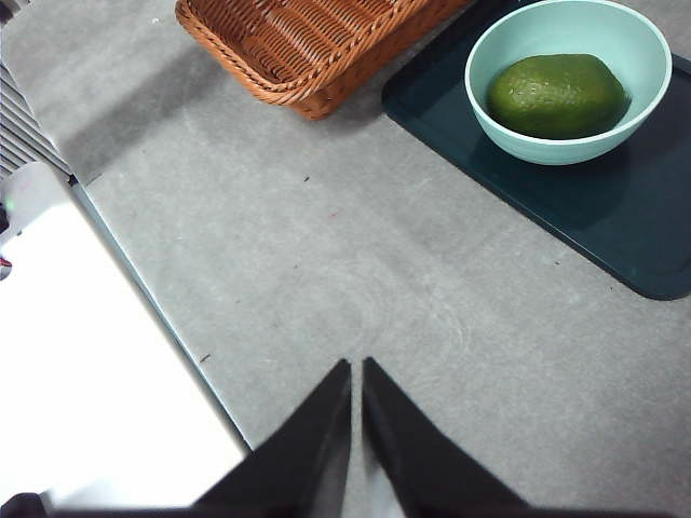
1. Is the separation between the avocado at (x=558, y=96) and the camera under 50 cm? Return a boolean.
true
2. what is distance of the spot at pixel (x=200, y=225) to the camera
~40.0 cm
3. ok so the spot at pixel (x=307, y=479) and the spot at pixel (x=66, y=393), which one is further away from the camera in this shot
the spot at pixel (x=66, y=393)
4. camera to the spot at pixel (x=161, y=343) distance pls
~35.9 cm
